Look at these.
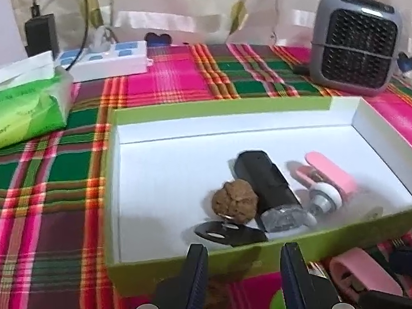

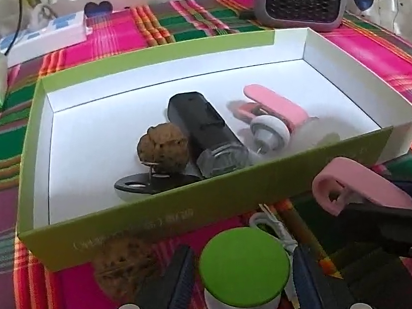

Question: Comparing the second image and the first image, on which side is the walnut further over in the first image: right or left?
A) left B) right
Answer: B)

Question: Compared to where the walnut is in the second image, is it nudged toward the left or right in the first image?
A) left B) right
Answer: B)

